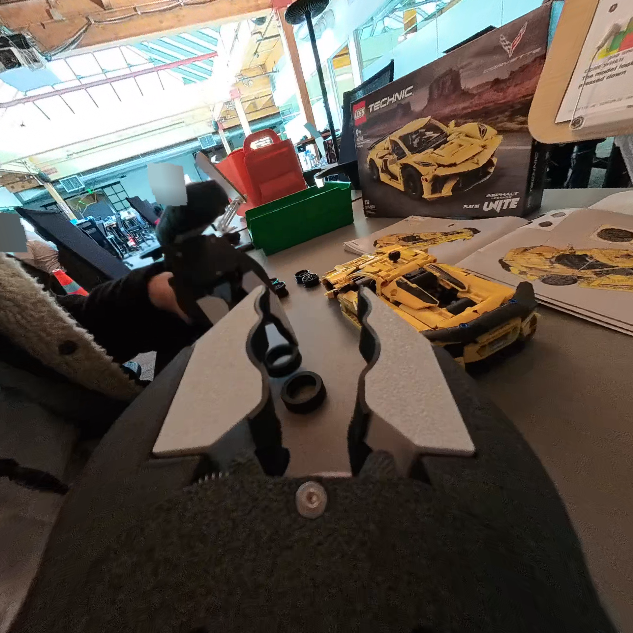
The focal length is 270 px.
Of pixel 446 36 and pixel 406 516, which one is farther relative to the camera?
pixel 446 36

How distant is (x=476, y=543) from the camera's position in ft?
0.14

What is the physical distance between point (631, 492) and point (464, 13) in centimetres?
540.0

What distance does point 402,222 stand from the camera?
1.994ft

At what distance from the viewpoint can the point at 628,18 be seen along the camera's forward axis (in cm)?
28.0

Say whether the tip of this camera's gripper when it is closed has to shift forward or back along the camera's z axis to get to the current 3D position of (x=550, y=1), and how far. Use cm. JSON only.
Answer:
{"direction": "forward", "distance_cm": 17.8}

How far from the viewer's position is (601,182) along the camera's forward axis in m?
1.85

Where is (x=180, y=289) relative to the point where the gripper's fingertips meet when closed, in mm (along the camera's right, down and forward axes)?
(-135, -11, 113)

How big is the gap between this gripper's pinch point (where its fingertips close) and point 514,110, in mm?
486

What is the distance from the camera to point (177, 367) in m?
0.08

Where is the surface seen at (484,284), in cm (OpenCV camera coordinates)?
(15.9, -3.1, 25.2)

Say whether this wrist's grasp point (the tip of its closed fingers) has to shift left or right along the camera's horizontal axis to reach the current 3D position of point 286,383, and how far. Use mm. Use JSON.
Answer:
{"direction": "left", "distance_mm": 30}

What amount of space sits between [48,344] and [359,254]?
0.47 metres

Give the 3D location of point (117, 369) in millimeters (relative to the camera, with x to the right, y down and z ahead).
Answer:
(-233, 62, 311)

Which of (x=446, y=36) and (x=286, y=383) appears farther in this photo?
(x=446, y=36)

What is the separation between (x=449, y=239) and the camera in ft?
1.46

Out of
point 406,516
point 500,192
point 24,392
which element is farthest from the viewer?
point 500,192

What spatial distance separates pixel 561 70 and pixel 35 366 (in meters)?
0.68

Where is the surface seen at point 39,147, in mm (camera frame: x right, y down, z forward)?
(-4845, -2958, 4649)

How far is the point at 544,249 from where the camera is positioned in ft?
1.09

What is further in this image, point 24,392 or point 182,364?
point 24,392

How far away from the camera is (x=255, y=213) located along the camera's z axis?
2.732 ft

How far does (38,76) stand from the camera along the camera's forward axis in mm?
3258

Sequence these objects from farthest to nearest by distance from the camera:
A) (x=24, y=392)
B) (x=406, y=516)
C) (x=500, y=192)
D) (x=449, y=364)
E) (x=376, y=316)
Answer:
1. (x=500, y=192)
2. (x=24, y=392)
3. (x=376, y=316)
4. (x=449, y=364)
5. (x=406, y=516)

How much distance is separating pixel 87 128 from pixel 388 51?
5576mm

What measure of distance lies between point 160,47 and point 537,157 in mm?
6601

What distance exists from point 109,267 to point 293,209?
3.011 ft
